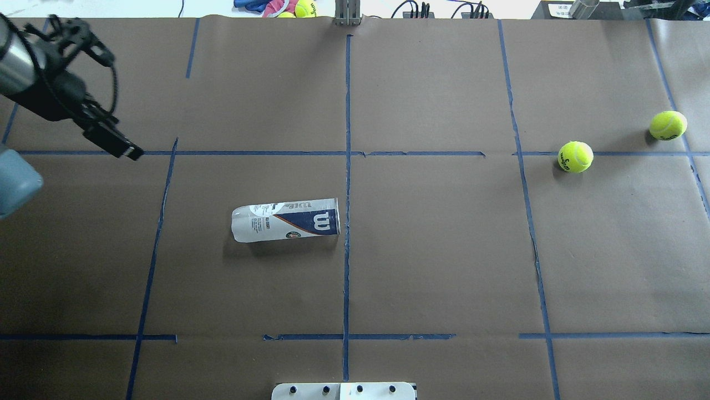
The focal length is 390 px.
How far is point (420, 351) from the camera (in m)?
0.747
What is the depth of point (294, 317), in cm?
76.7
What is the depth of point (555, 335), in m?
0.760
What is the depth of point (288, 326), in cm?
76.1
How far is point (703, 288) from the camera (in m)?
0.793
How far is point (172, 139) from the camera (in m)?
0.901
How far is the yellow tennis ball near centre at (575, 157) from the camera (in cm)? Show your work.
Real size: about 6.8 cm
Endpoints: (575, 141), (575, 173)
Apparent size = 173 - 141 = 32 px
Distance = focal length * real size / apparent size = 390 * 6.8 / 32 = 82.9 cm
